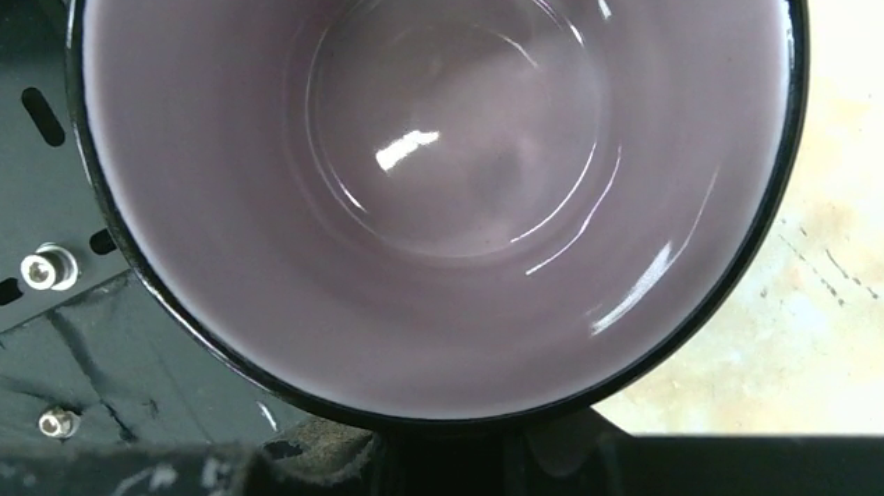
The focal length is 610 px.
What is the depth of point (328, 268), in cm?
11.8
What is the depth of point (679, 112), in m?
0.110
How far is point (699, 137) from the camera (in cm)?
10.4
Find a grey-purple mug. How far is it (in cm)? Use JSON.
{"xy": [441, 117], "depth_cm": 14.4}
